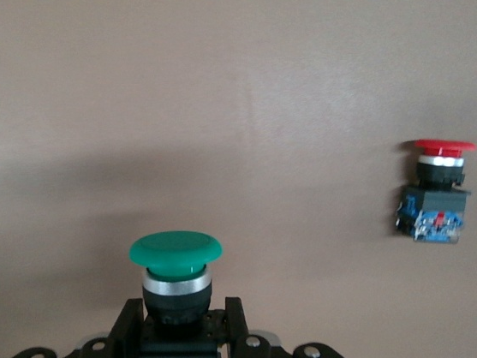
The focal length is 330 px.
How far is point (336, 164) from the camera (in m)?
0.267
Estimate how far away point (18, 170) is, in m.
0.268
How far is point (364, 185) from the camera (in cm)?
27.0
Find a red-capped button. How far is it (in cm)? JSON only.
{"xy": [434, 146], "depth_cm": 23.9}
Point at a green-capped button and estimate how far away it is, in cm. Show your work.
Pixel: (175, 255)
Opposite edges: (129, 256), (220, 256)
Span in pixels = 220 - 129 = 91 px
Physical span ≈ 3.7 cm
Depth = focal length × physical span / span in pixels = 330 × 3.7 / 91 = 13.4 cm
